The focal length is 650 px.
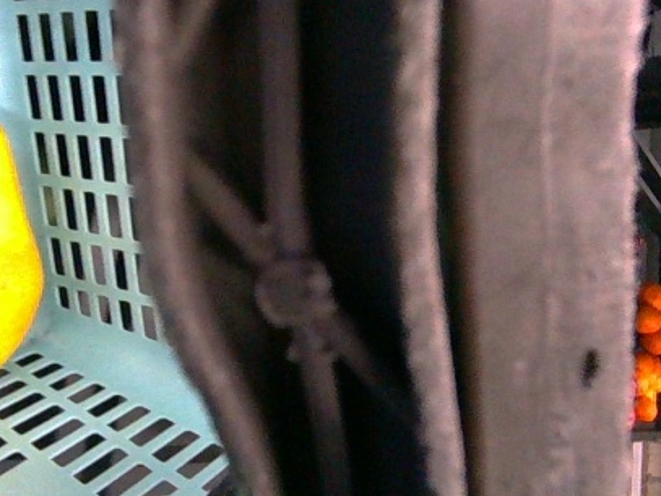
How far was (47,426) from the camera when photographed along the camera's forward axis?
0.270 m

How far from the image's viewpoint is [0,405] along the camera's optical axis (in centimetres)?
27.7

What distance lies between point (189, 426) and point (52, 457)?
0.187 ft

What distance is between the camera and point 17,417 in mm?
273

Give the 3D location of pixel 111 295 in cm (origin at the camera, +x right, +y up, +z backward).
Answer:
(-10.8, -2.3, -31.2)

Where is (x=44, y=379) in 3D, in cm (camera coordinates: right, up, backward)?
(-13.8, -6.3, -30.2)

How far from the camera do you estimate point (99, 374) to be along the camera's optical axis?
1.007 feet

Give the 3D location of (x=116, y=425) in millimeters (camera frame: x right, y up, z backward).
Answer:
(-94, -77, -275)

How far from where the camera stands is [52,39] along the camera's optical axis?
0.283 meters

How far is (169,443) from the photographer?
267mm

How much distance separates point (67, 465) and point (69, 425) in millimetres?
26

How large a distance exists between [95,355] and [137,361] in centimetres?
2.6

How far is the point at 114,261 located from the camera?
0.305 m

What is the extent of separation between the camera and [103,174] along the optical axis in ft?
0.950

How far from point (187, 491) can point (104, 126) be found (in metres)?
0.160

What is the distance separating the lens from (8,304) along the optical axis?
0.861ft
